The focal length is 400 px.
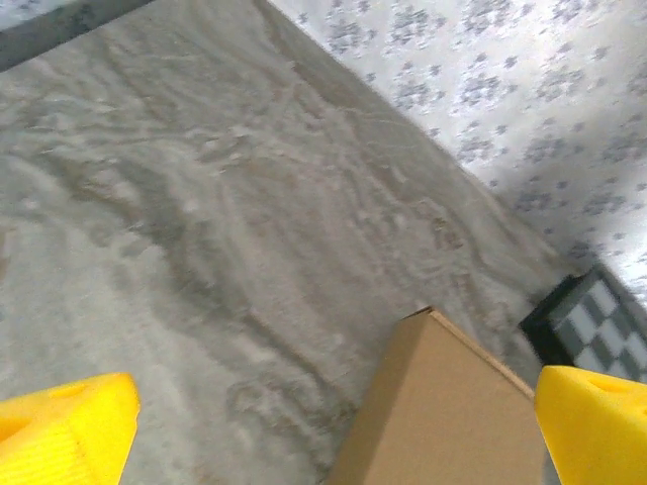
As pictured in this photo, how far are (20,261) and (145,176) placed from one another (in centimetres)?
11.3

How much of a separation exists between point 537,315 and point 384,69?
0.37 m

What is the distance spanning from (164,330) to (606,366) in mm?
503

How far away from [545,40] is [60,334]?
528mm

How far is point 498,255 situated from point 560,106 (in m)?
0.20

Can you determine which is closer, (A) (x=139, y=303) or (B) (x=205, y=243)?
(A) (x=139, y=303)

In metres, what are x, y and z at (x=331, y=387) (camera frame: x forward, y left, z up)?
(0.342, -0.002, -0.125)

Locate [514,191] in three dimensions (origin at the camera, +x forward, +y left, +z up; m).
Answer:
(0.571, -0.268, 0.075)

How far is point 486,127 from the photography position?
0.52m

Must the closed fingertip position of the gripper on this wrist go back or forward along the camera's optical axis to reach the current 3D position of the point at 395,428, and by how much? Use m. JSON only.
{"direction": "forward", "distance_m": 0.207}

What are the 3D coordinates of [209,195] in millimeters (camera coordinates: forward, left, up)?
(363, 109, 44)

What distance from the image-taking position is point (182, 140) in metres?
0.37

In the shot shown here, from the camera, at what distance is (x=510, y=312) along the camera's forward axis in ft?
1.62

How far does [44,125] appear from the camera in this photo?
0.32 m

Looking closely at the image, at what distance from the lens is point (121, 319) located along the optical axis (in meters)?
0.29

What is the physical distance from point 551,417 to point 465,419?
27.7cm

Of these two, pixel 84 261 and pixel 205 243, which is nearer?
pixel 84 261

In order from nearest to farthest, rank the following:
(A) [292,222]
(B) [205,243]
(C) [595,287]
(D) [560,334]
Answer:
(B) [205,243] < (A) [292,222] < (D) [560,334] < (C) [595,287]

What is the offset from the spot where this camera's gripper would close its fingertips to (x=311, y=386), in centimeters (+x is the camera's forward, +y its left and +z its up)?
(24.1, 1.5, -8.6)

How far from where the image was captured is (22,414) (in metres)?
0.07

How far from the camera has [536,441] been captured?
1.181ft

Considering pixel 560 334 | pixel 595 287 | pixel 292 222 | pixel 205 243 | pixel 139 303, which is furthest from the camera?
pixel 595 287

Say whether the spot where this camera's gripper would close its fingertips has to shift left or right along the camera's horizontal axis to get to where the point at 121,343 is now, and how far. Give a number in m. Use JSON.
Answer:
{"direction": "left", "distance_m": 0.149}

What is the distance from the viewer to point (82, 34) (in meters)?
0.37

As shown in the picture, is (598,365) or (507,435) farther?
(598,365)

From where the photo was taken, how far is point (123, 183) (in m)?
0.33

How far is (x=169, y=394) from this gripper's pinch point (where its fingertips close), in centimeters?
23.3
